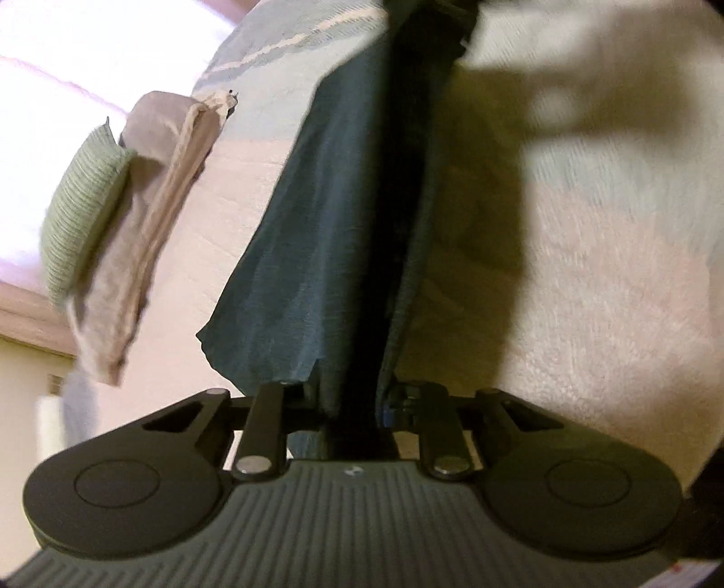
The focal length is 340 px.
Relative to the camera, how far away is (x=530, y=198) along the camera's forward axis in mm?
187

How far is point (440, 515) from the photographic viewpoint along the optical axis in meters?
0.050

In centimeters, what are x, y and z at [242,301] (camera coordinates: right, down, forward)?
(-10.9, 0.0, 29.0)

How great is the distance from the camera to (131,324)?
2.173 ft

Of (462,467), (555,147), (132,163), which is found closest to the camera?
(462,467)

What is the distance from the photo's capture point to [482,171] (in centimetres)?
21.4

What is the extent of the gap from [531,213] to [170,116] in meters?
0.713

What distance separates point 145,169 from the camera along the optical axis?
0.562 meters

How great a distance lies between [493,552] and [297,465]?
0.143 ft

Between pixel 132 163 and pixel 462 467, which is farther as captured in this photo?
pixel 132 163

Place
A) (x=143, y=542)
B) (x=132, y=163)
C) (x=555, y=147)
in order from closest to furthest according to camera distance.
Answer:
(x=143, y=542) → (x=555, y=147) → (x=132, y=163)

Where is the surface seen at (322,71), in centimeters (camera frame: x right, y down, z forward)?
(-5.8, -32.5, 39.3)

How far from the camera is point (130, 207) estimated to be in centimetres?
58.1

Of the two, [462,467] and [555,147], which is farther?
[555,147]

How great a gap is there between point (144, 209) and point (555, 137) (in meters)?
0.726

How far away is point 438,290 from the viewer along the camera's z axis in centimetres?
21.6

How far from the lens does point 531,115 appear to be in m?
0.196

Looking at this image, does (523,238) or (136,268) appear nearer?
(523,238)

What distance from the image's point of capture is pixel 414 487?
0.191 feet

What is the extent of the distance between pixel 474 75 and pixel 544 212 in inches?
6.12

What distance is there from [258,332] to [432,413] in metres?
0.215

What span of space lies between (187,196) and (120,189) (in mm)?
171

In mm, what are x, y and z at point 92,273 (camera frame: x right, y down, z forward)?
(-657, -67, 620)
